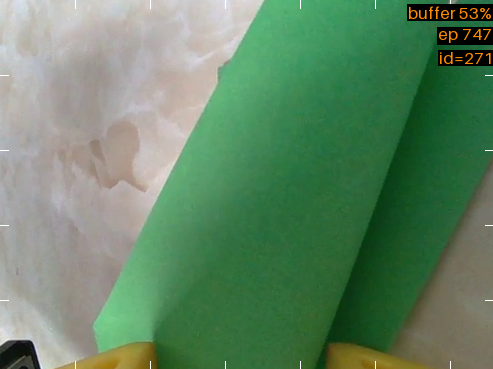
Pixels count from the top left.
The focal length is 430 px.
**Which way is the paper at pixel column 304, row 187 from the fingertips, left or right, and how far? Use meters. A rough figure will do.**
0.01 meters right

